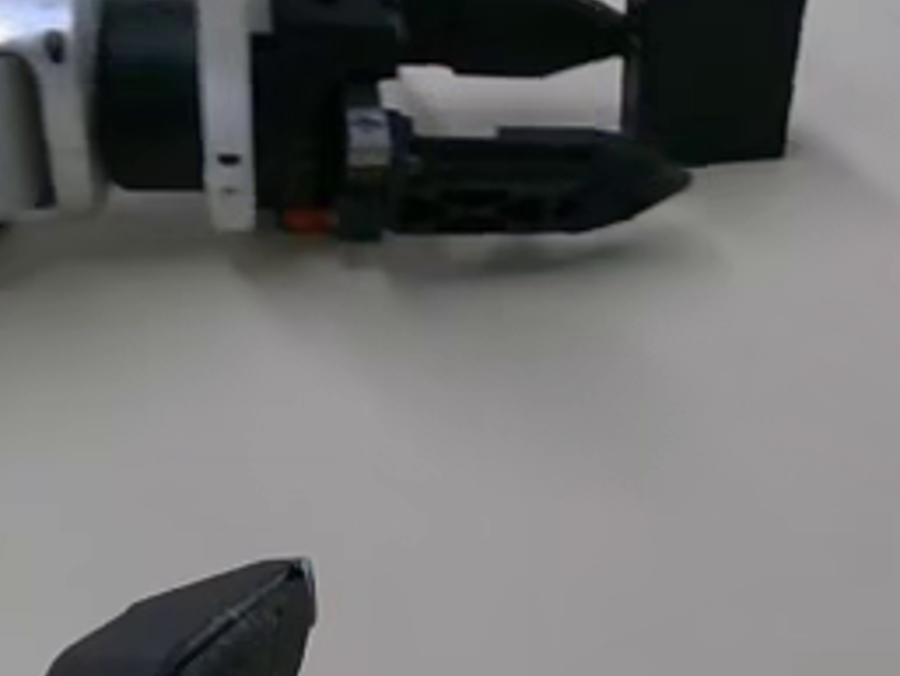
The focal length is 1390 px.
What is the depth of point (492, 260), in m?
0.347
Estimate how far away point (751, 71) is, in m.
0.363
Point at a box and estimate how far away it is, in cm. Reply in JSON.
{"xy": [719, 47], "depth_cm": 35.7}
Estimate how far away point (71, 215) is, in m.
0.358
